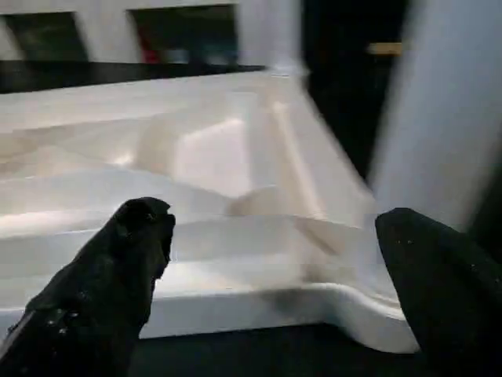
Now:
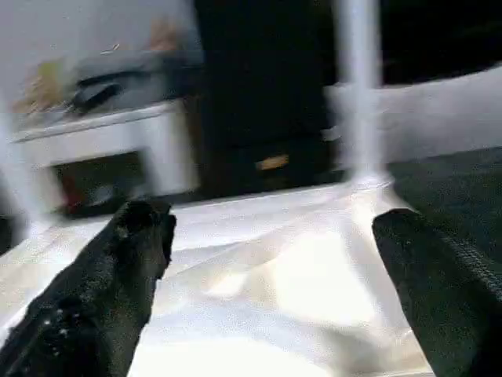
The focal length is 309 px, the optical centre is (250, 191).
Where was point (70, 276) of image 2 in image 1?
on the gripper
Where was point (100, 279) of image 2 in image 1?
on the gripper
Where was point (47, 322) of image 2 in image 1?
on the gripper
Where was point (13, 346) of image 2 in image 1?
on the gripper
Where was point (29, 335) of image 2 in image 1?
on the gripper
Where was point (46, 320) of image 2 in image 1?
on the gripper
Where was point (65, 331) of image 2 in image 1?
on the gripper
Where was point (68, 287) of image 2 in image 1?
on the gripper
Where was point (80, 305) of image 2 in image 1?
on the gripper
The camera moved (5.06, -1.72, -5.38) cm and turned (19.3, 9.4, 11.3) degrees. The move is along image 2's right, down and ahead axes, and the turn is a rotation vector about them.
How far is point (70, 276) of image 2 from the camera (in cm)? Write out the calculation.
In image 1: it moves with the camera, so can't triangulate
Depth by eye ≈ 6.4 cm
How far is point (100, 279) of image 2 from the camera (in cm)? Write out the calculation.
In image 1: it moves with the camera, so can't triangulate
Depth by eye ≈ 6.6 cm
